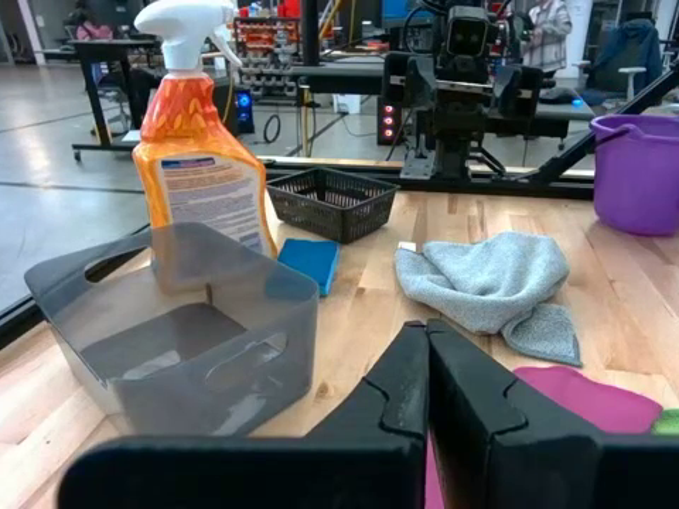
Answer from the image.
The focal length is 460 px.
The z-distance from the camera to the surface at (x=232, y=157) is 45.4 cm.
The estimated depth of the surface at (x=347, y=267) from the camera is 51.8 cm.
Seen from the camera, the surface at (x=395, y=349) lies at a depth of 8.7 cm.
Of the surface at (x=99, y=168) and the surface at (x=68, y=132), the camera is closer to the surface at (x=99, y=168).
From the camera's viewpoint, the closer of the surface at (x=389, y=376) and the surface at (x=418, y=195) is the surface at (x=389, y=376).
